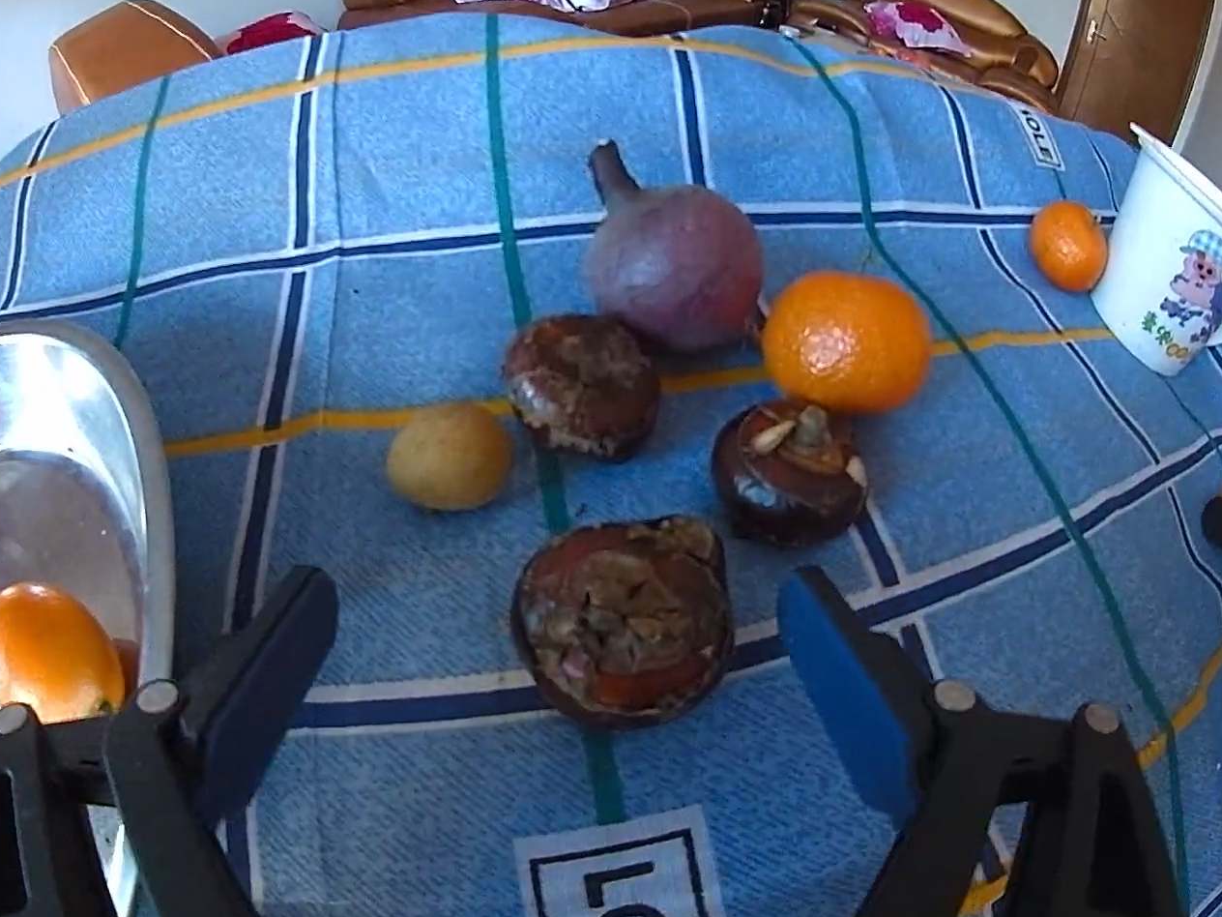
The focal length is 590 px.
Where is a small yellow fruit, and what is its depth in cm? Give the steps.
Location: (450, 455)
Edge pixels: (387, 456), (512, 456)
Span in the image = 512 - 387 = 125 px
True span ≈ 3.0 cm
Distance from the camera = focal length · true span / span in the image = 590 · 3.0 / 125 = 14.2 cm
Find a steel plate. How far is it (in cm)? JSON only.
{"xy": [120, 409], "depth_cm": 11.6}
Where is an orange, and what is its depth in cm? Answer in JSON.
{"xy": [847, 341], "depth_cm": 13.5}
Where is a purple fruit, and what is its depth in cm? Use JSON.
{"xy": [671, 269], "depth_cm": 14.6}
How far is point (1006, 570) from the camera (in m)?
0.12
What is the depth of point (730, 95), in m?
0.21
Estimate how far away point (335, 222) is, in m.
0.20
